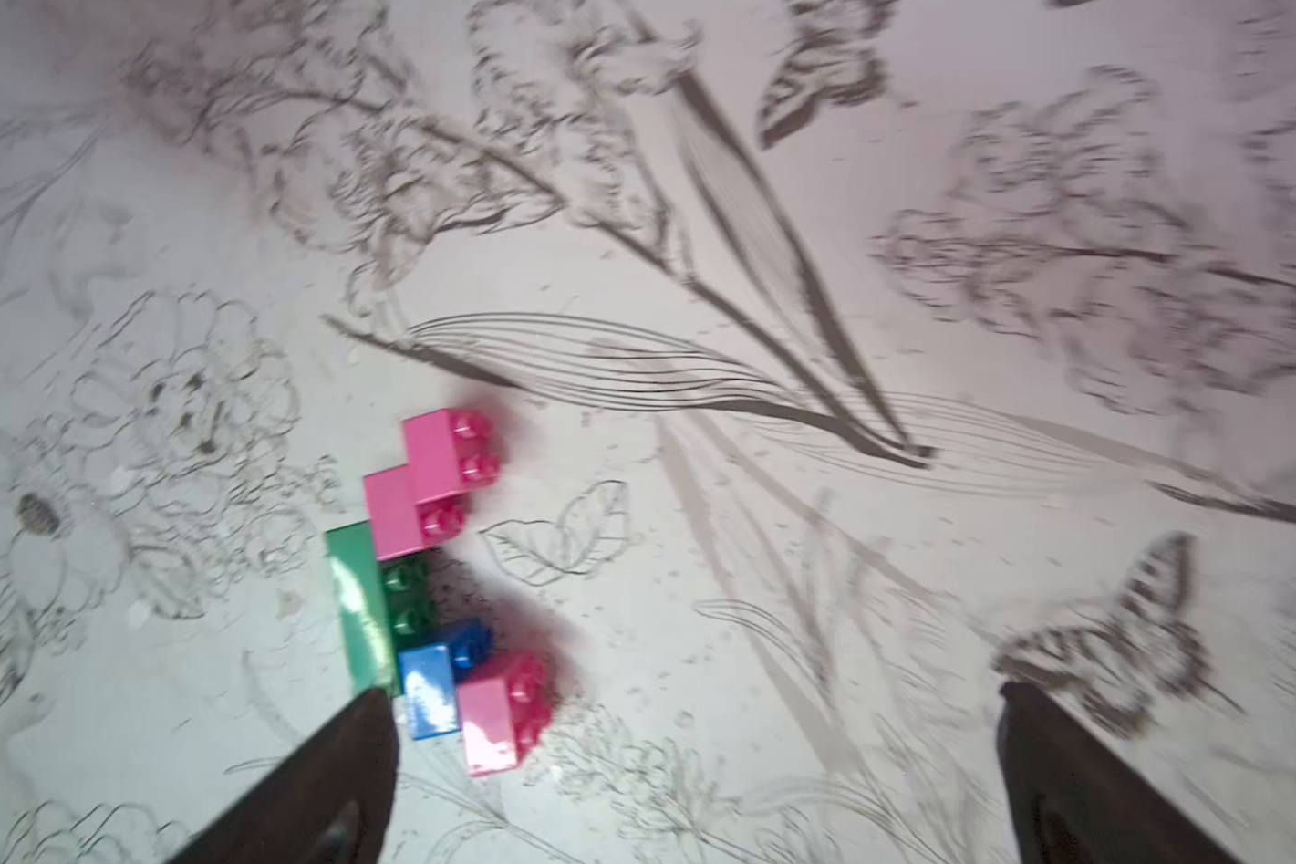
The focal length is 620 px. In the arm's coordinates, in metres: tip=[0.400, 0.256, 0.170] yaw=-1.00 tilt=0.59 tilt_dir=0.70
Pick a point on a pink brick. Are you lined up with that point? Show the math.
Pink brick: at (502, 693)
Spot straight below the gripper: (733, 551)
Gap right in the image ≈ -0.085 m
Gap up in the image ≈ -0.045 m
Image right, in the arm's axes = (cos(yaw), sin(yaw)) = (cos(-1.00), sin(-1.00)) = (0.540, -0.841)
Image up, in the arm's axes = (-sin(yaw), cos(yaw)) = (0.841, 0.540)
Move = gap right * image right + gap up * image up = -0.085 * (0.540, -0.841) + (-0.045) * (0.841, 0.540) = (-0.084, 0.047) m
New position = tip + move = (0.400, 0.256) + (-0.084, 0.047) = (0.316, 0.303) m
Length of the move = sqrt((-0.084)^2 + 0.047^2) = 0.096 m
Lined up (within 0.02 m)? 0.096 >= 0.02, so no
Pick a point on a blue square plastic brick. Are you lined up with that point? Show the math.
Blue square plastic brick: at (429, 678)
Spot straight below the gripper: (733, 551)
Gap right in the image ≈ -0.113 m
Gap up in the image ≈ -0.040 m
Image right, in the arm's axes = (cos(yaw), sin(yaw)) = (cos(-1.00), sin(-1.00)) = (0.540, -0.841)
Image up, in the arm's axes = (-sin(yaw), cos(yaw)) = (0.841, 0.540)
Move = gap right * image right + gap up * image up = -0.113 * (0.540, -0.841) + (-0.040) * (0.841, 0.540) = (-0.095, 0.073) m
New position = tip + move = (0.400, 0.256) + (-0.095, 0.073) = (0.305, 0.329) m
Length of the move = sqrt((-0.095)^2 + 0.073^2) = 0.120 m
Lined up (within 0.02 m)? 0.120 >= 0.02, so no
